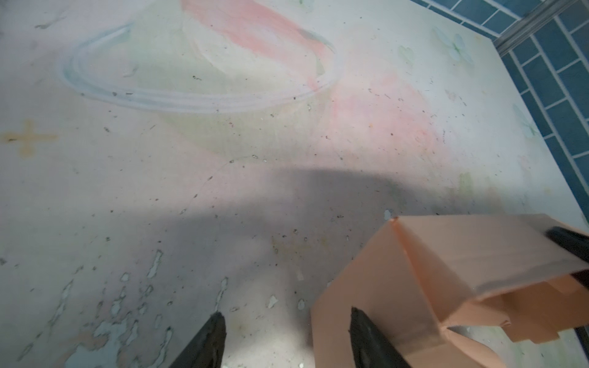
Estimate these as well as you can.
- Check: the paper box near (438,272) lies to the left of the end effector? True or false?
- false
